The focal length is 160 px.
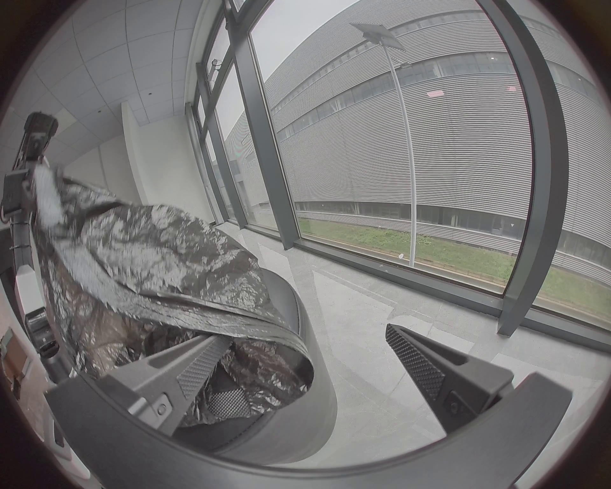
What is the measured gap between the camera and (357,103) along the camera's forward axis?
569mm

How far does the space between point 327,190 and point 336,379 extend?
931 mm

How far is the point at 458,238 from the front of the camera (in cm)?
51.2

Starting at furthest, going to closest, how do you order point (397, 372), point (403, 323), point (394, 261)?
point (394, 261)
point (403, 323)
point (397, 372)

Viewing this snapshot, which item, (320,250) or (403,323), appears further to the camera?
(320,250)

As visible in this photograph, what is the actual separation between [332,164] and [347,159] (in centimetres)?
11.0

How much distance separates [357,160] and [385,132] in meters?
0.19

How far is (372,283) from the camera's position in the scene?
0.81m

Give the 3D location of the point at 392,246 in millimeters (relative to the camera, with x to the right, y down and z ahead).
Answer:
(444, 5, 787)

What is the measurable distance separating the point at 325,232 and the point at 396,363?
897mm

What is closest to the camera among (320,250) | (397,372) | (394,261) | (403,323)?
(397,372)

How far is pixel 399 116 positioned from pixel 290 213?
3.335 ft

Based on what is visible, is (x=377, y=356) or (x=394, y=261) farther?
(x=394, y=261)

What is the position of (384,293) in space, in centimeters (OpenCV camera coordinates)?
(37.7, 22.9, 73.3)

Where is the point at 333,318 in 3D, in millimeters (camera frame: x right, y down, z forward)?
(120, 321, 682)

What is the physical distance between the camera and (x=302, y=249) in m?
1.35

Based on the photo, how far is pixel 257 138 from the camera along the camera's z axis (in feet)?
3.46

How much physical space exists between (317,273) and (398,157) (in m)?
0.76

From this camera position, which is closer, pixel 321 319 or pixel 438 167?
pixel 438 167

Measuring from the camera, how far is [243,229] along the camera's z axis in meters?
2.44

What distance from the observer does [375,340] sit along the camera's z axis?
0.54m

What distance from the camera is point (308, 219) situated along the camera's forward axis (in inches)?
49.53

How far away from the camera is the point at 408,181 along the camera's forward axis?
0.59m
